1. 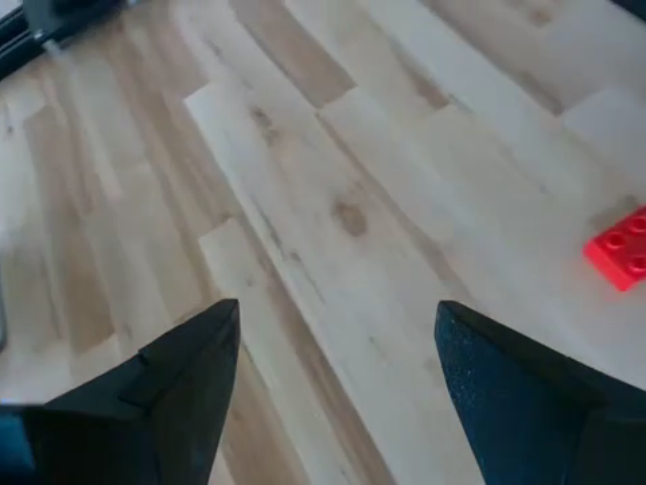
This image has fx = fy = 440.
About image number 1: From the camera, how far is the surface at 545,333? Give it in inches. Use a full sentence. Along the camera's viewing axis, the surface at 545,333 is 10.0 inches out.
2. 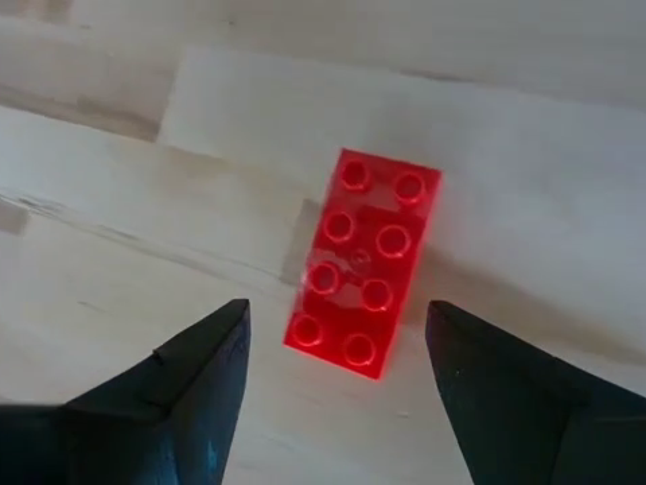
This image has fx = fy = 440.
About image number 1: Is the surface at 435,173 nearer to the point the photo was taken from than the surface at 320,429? No.
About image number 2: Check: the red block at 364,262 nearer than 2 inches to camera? No.
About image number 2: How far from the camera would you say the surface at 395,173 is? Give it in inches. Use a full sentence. The surface at 395,173 lies at roughly 5.0 inches from the camera.
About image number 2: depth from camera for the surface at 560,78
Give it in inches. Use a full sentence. The estimated depth of the surface at 560,78 from the camera is 5.5 inches.
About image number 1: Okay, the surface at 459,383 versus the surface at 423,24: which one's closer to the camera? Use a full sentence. Comparing how far the surface at 459,383 and the surface at 423,24 are from the camera, the nearer is the surface at 459,383.
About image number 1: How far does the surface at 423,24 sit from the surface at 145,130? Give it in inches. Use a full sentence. The segment joining the surface at 145,130 and the surface at 423,24 has a length of 10.4 inches.
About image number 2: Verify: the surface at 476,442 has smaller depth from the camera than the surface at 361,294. Yes.
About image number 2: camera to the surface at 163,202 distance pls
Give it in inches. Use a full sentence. Looking through the camera, the surface at 163,202 is about 6.9 inches away.
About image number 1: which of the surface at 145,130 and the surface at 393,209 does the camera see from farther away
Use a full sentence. Between the surface at 145,130 and the surface at 393,209, the one lying at greater depth is the surface at 145,130.
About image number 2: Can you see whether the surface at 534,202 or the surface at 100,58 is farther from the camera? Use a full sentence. Between the surface at 534,202 and the surface at 100,58, the greater distance from the camera belongs to the surface at 100,58.
